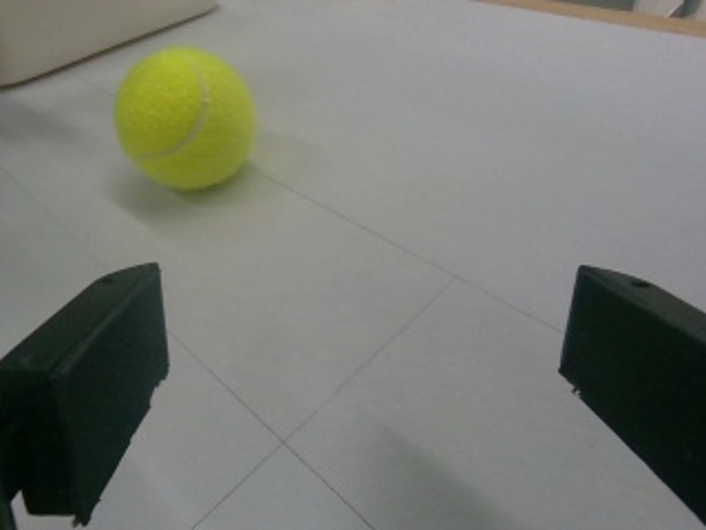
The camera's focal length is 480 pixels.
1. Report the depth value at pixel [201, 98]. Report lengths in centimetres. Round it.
21
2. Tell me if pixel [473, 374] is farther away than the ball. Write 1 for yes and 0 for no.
0
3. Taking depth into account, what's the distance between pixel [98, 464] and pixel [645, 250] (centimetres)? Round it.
21
